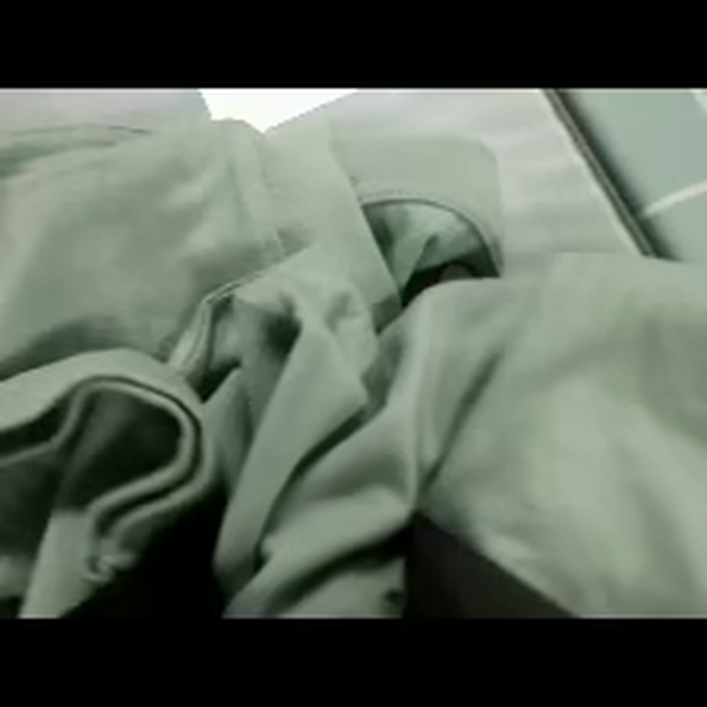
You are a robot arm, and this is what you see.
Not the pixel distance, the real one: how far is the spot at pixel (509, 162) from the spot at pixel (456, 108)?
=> Best guess: 23 millimetres.
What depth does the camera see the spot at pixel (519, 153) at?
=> 210 millimetres, roughly.
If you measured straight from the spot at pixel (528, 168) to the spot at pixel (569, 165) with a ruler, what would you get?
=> Somewhere around 12 millimetres.
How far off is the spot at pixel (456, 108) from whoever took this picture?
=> It's roughly 213 millimetres from the lens.
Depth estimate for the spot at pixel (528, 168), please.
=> That's 209 millimetres.
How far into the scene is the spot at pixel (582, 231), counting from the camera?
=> Maybe 203 millimetres.
